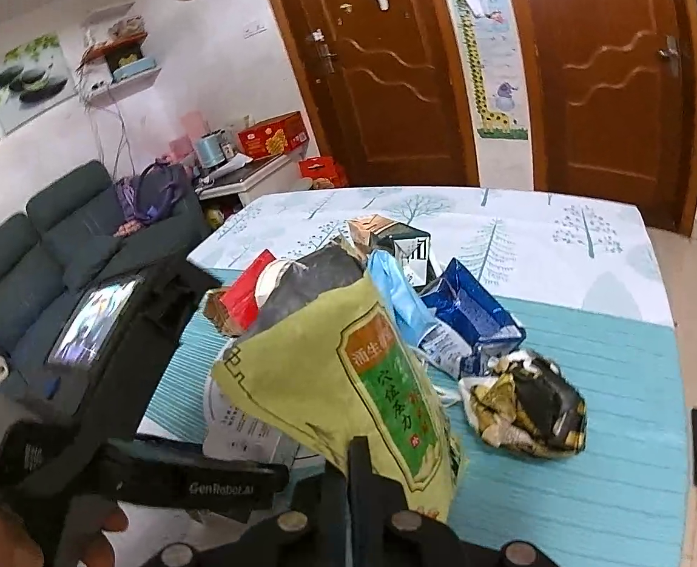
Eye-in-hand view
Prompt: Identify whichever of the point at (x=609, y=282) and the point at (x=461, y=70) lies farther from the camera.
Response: the point at (x=461, y=70)

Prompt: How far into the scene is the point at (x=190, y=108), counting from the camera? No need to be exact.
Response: 2.3 m

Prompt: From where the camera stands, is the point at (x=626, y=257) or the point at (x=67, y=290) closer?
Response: the point at (x=626, y=257)

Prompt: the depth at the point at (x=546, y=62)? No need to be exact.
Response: 1.4 m

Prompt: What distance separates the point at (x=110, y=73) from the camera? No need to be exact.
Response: 1.9 m

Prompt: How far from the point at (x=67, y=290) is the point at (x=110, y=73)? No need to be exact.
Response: 1.6 m

